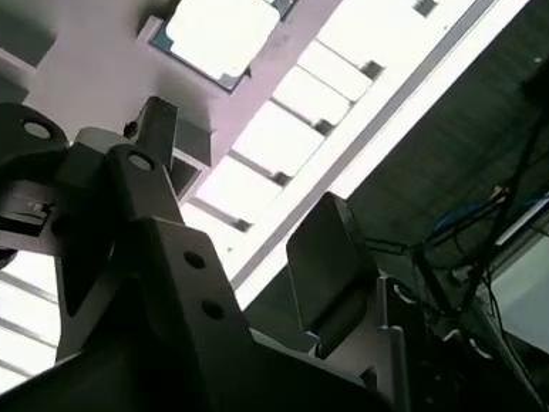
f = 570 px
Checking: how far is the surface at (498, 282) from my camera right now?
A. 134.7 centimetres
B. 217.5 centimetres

A

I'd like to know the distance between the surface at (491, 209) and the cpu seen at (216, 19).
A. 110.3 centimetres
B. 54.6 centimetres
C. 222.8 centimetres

A

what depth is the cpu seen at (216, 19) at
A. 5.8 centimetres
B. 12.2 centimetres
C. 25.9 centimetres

C

